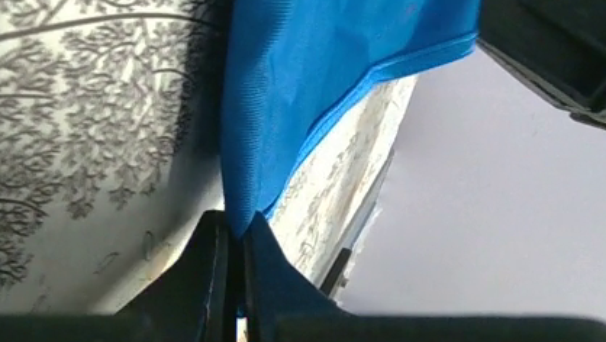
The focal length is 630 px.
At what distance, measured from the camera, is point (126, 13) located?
0.085m

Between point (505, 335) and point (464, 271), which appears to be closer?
point (505, 335)

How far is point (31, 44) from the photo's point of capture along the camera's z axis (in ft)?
0.223

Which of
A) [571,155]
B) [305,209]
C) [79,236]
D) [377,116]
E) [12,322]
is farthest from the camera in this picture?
[571,155]

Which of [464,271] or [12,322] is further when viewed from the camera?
[464,271]

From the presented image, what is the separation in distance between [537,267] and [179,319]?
0.805 metres

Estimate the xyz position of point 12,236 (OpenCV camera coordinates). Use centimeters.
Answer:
(-3.9, 0.9, 8.0)

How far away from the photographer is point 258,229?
0.416 feet

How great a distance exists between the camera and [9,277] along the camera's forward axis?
0.275ft

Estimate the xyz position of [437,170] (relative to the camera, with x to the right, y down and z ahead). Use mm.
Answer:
(169, -2, 815)

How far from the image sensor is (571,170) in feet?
2.483

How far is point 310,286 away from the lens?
0.319ft

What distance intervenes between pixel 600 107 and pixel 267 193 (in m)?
0.175

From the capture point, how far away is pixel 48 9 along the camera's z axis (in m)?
0.068

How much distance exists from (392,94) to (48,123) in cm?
44.3

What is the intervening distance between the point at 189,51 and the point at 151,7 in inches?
0.75

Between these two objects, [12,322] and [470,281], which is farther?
[470,281]

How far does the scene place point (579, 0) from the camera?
0.272 meters

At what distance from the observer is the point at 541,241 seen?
803mm

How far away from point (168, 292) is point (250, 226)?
1.46 inches

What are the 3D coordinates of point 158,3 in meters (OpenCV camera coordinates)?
(-0.022, -0.025, 0.092)

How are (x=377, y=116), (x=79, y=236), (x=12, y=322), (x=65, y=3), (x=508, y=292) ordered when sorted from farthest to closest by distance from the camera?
(x=508, y=292), (x=377, y=116), (x=79, y=236), (x=65, y=3), (x=12, y=322)
